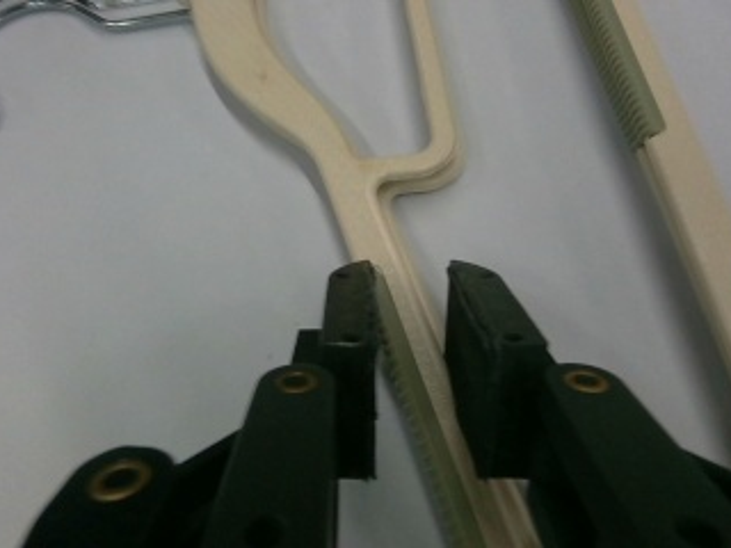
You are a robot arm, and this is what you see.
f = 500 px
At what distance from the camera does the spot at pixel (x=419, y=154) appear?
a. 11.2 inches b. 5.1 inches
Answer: b
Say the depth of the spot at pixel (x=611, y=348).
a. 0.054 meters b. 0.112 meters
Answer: b
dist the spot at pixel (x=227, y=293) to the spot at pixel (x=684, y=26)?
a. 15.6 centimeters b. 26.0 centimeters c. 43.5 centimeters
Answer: a
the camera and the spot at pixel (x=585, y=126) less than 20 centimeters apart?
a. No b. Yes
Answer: b
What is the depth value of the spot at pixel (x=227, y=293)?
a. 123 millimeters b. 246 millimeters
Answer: a
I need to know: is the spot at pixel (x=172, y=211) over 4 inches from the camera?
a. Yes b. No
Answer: a
